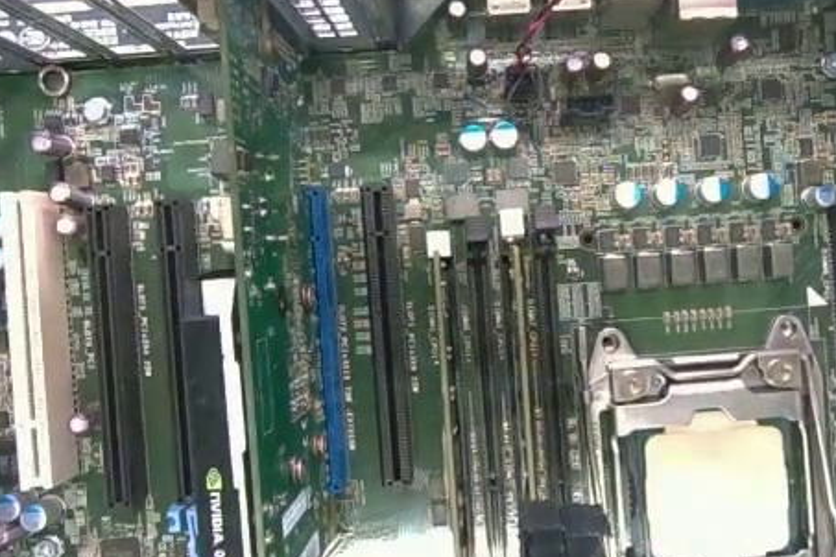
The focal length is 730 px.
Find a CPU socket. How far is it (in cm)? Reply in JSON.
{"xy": [718, 485], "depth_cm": 22.1}
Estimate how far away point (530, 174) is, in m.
0.23
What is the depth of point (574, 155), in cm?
22.7
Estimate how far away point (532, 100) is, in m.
0.23
